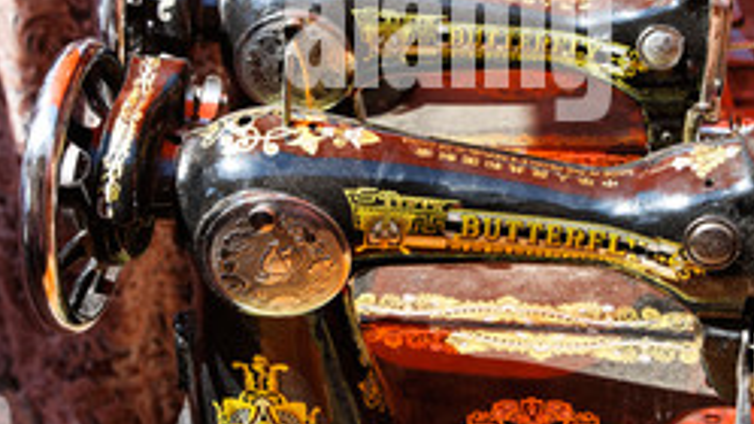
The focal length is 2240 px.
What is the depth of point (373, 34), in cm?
154.4
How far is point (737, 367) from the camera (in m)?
1.42
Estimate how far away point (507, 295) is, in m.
1.56
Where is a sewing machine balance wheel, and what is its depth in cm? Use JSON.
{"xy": [68, 192], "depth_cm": 135.4}
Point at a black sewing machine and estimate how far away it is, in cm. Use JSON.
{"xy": [416, 25], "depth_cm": 155.0}
